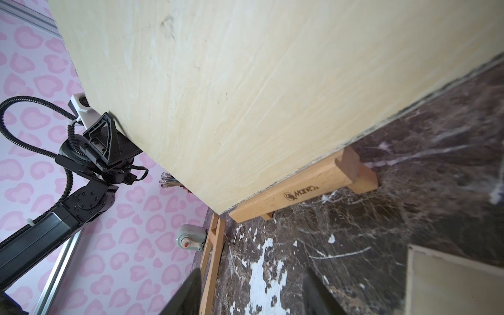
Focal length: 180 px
finger alignment to the small upright easel: right by 0.040 meters, up by 0.006 meters
